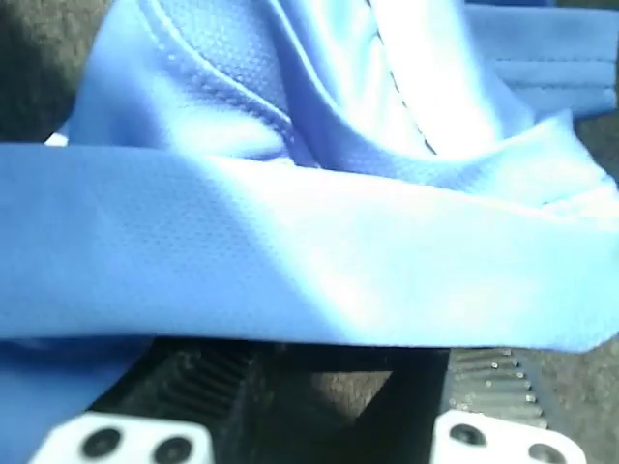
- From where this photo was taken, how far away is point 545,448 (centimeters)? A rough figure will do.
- 7 centimeters.
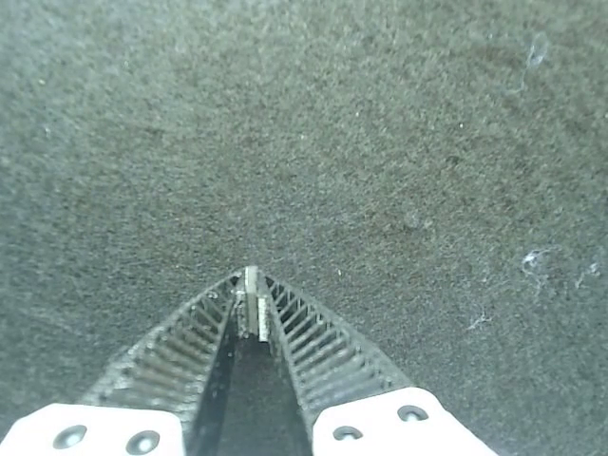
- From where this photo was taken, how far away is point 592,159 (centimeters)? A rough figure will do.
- 16 centimeters.
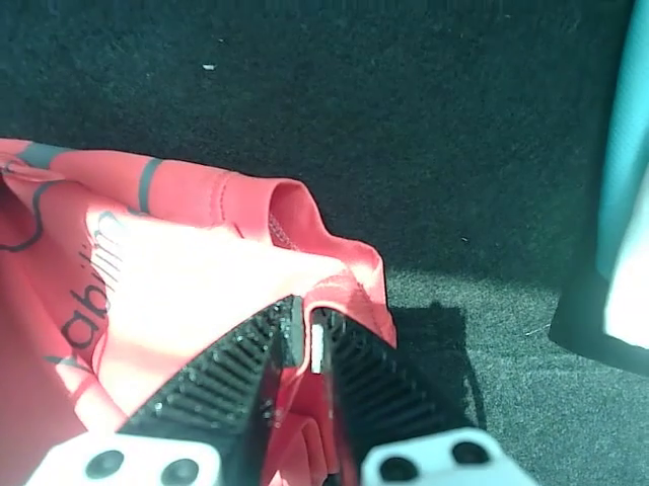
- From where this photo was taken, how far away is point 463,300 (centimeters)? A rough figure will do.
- 19 centimeters.
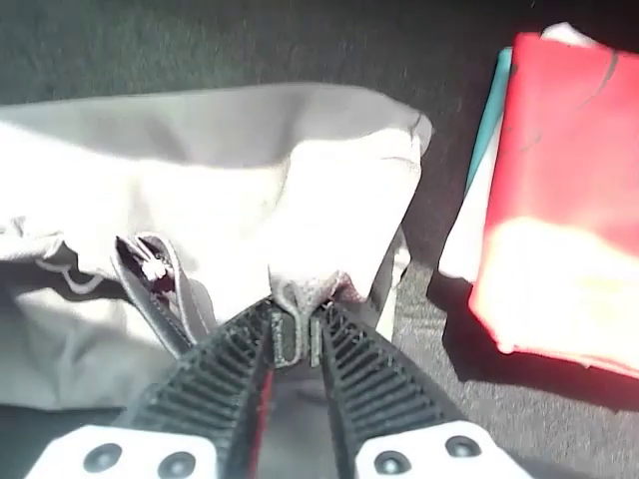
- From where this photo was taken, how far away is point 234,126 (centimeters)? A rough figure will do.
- 19 centimeters.
